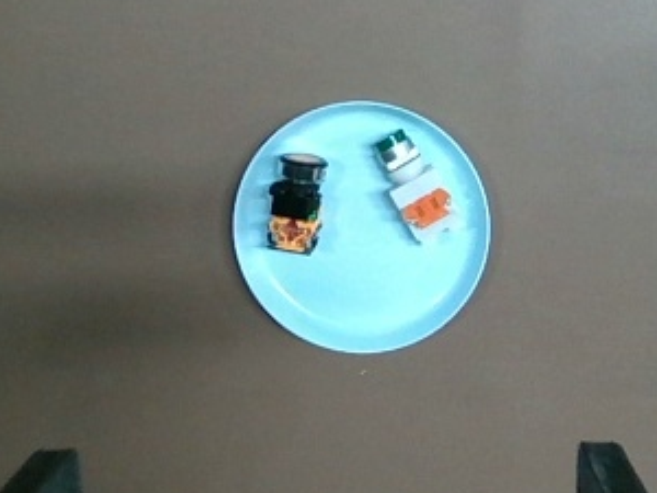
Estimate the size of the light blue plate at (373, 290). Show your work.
Physical size: about 18.6 cm
Edge pixels: (233, 226), (489, 226)
Size in the image = 489 - 233 = 256 px
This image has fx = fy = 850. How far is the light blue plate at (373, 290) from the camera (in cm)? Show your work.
Depth = focal length * physical size / size in the image = 850 * 18.6 / 256 = 61.8 cm
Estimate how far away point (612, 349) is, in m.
0.629
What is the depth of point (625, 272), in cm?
62.2
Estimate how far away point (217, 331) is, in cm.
63.6
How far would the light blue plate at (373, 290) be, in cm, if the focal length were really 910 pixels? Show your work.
Depth = focal length * physical size / size in the image = 910 * 18.6 / 256 = 66.1 cm
